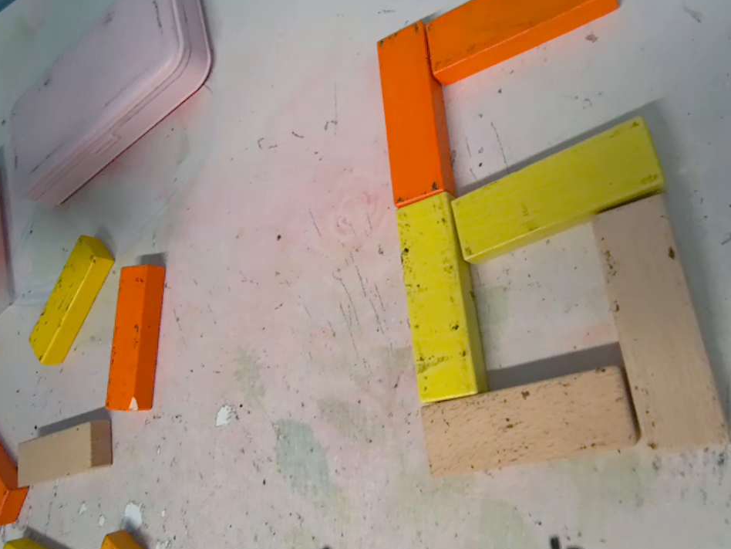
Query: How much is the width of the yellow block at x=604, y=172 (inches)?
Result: Approximately 1.2in.
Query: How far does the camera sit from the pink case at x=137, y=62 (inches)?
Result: About 14.0in from the camera.
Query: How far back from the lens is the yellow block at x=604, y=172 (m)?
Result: Roughly 0.216m.
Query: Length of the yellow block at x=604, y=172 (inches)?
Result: My estimate is 3.5in.
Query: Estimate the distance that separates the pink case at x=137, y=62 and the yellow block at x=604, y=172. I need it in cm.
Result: Best guess: 32.0cm.
